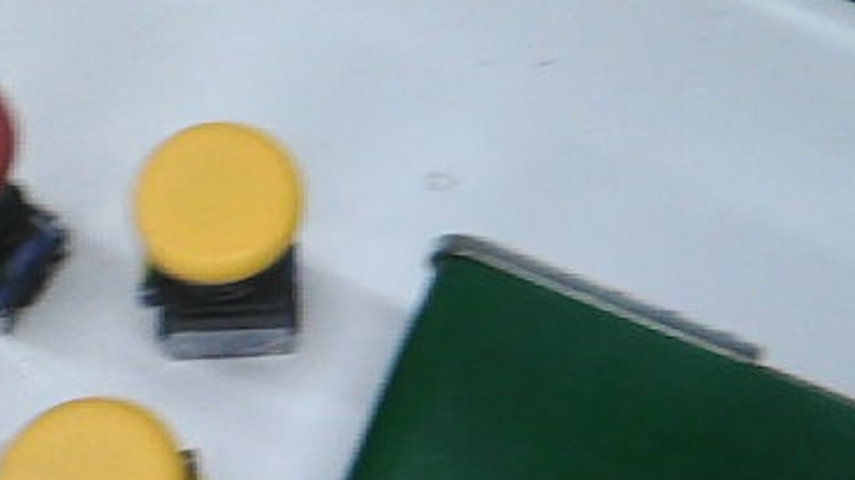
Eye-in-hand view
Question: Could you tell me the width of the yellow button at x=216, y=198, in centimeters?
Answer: 3.6 centimetres

